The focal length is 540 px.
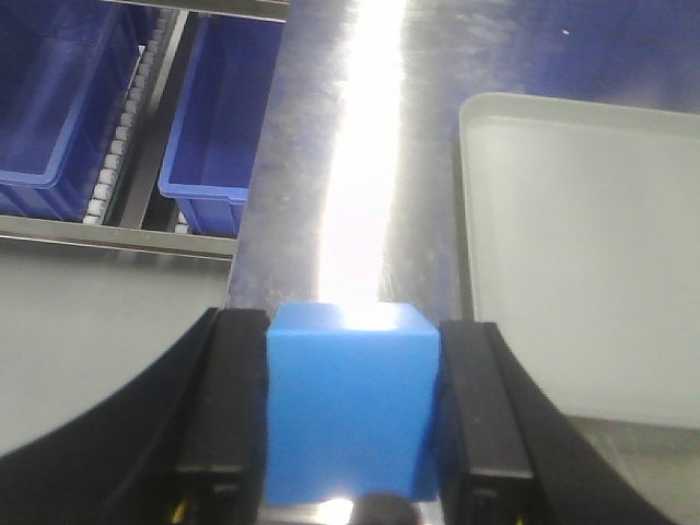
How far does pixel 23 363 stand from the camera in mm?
1037

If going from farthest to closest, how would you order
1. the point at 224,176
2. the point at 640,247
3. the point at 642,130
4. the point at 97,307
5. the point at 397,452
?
the point at 97,307, the point at 224,176, the point at 642,130, the point at 640,247, the point at 397,452

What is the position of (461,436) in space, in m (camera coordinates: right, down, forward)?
(0.019, 0.031, 0.085)

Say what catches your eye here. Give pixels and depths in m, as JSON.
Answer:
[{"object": "steel table", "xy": [318, 143], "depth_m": 0.374}, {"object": "blue block", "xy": [352, 410], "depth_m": 0.107}, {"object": "white roller track", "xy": [121, 143], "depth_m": 1.069}, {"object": "grey tray", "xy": [580, 252], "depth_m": 0.341}, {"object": "shelf", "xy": [121, 234], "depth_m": 0.963}]

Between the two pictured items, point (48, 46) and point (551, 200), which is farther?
point (48, 46)

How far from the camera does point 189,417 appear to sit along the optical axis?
8.7 cm

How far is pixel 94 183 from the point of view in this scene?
1.00m

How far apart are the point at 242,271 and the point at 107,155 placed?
2.791 ft

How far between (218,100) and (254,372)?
1.08 metres

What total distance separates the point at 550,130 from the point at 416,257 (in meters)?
0.16

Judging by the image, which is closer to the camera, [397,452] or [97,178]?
[397,452]

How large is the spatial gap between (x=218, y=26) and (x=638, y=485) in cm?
104.1

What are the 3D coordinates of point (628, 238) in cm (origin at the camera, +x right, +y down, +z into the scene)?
(18.7, 0.0, 35.1)

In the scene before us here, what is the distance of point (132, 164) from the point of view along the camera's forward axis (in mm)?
1065

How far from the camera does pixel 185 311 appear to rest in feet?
3.70

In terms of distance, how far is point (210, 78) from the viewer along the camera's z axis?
40.37 inches

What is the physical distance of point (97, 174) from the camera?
3.309 feet

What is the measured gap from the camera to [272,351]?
0.10 m
